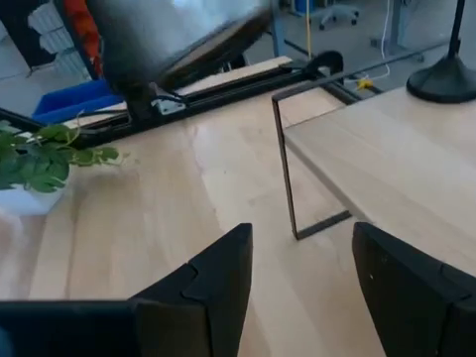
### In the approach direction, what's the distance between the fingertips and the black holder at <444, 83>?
0.203 metres

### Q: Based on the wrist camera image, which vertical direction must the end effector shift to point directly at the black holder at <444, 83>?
up

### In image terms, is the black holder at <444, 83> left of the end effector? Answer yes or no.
no

